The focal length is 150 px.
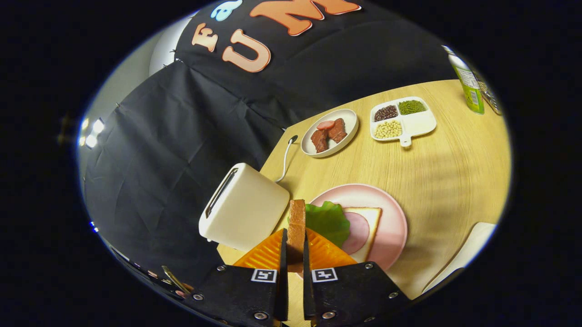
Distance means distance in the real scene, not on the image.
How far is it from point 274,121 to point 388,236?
43.22 inches

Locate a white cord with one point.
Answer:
(285, 159)

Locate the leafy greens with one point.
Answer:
(327,223)

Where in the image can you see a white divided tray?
(420, 125)

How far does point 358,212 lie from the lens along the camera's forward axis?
0.199 metres

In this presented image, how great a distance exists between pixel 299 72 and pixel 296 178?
0.587 metres

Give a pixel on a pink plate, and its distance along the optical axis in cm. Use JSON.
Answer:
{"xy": [396, 218], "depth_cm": 15.4}

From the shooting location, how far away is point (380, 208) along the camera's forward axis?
0.594 ft

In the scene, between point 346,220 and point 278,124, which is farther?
point 278,124

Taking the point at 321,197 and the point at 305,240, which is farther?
the point at 321,197

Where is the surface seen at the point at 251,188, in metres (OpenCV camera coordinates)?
(-0.094, 0.046, 0.307)

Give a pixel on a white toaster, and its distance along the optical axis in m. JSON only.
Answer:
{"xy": [243, 207], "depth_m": 0.292}

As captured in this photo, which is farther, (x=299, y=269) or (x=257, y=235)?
(x=257, y=235)

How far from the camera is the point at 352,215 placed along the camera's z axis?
202 millimetres

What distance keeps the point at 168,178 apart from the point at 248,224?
0.794m

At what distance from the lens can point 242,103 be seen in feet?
3.204

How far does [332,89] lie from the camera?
599 millimetres

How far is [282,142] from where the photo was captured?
72.5 centimetres

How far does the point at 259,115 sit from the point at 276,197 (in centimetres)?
91.6

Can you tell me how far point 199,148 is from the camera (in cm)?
83.8

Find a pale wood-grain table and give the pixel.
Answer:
(445, 172)

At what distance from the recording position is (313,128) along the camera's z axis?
20.30 inches

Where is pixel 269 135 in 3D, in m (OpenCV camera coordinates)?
(-0.198, -0.299, 1.108)
